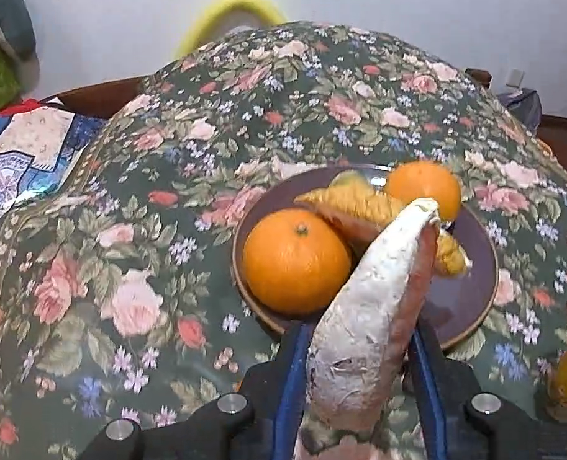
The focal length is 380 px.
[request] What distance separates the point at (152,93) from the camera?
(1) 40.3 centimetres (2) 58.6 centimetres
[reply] 2
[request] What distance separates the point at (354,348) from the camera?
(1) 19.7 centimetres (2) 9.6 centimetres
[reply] 2
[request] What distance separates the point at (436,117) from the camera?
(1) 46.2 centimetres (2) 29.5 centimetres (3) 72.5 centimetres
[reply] 1
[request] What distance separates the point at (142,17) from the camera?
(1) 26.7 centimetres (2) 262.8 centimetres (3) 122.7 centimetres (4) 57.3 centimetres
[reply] 3
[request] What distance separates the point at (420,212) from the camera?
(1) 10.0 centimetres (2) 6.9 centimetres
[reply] 1
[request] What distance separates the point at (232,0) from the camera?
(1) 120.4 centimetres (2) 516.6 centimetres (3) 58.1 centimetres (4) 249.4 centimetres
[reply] 1
